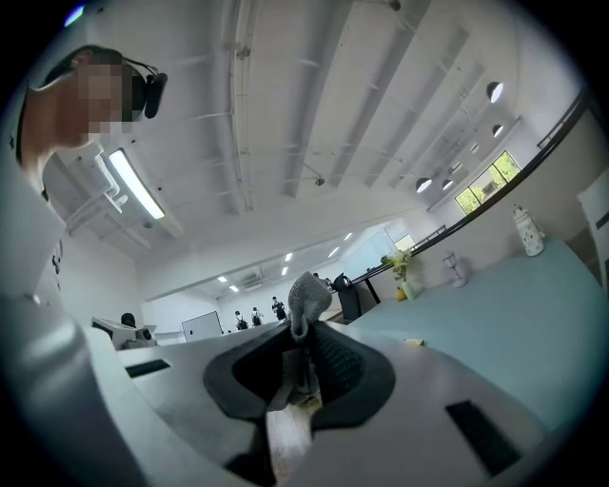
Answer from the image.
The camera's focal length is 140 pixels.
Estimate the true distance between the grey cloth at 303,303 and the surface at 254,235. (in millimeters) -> About 3022 millimeters.
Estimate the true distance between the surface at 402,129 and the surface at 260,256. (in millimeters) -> About 4910 millimeters.
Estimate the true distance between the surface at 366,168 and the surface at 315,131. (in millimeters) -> About 2541 millimeters.
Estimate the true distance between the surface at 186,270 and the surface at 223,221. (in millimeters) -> About 1279 millimeters.
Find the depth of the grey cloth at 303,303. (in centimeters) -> Its depth is about 9 centimeters.
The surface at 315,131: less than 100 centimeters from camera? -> No.
